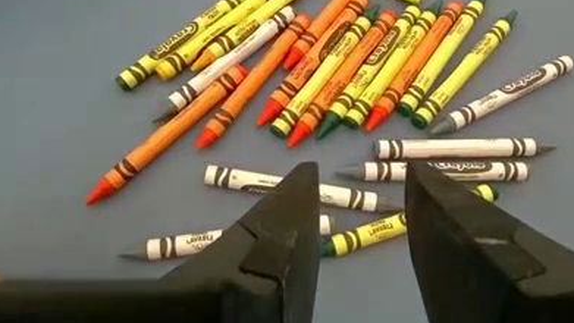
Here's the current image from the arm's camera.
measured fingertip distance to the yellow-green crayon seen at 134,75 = 16 cm.
